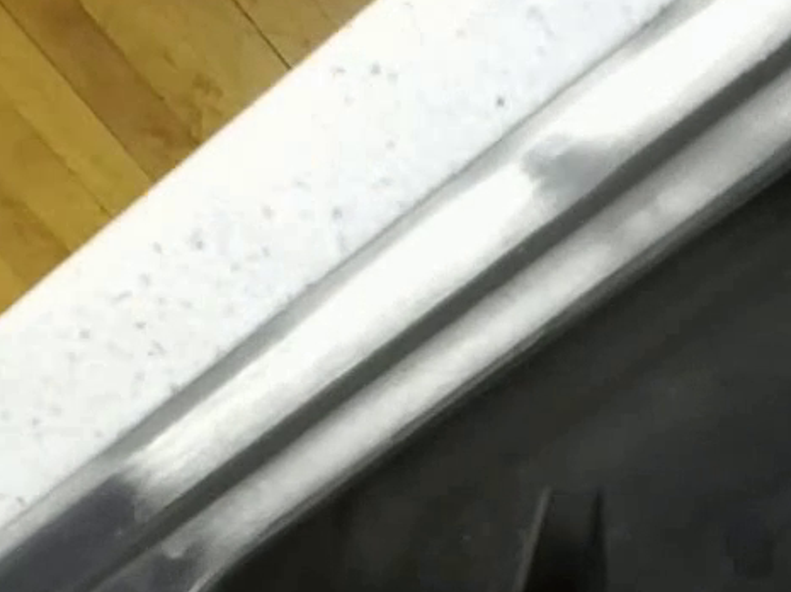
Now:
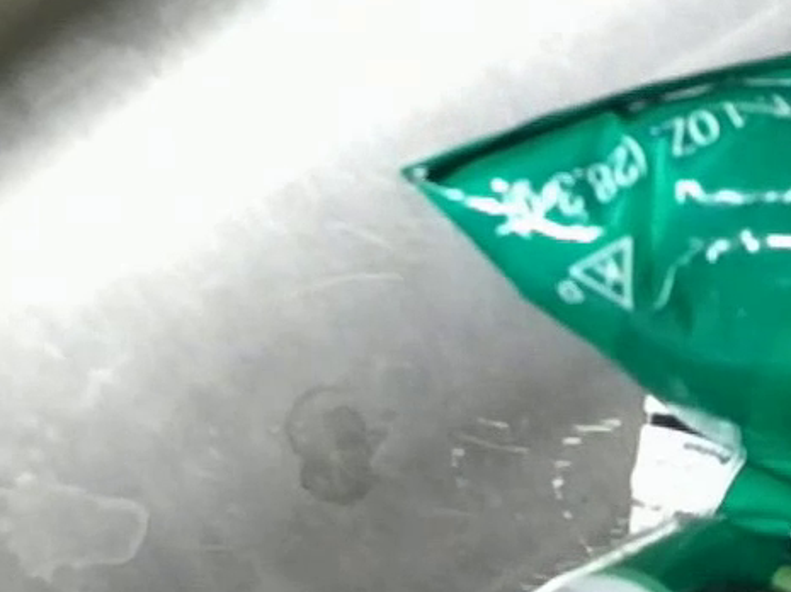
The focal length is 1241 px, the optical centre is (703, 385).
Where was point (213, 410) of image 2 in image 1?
[681, 541]
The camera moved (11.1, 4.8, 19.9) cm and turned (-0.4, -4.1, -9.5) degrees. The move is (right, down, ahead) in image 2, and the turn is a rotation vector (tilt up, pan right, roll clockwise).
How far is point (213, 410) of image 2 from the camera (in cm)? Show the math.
In image 1: (681, 541)
Lens distortion: small
With the camera's turn undone = (681, 541) rotated by (0.4, 4.1, 9.5) degrees = (745, 534)
Parallax in x = 745 - 213 = 532 px
Pixels from centre = 745 - 703 = 42 px
Depth = (focal length × move right - pixels from centre × move ahead) / parallax = (1241 × 11.1 - 42 × 19.9) / 532 = (13775.1 - 835.8) / 532 = 12939.3 / 532 = 24.3 cm
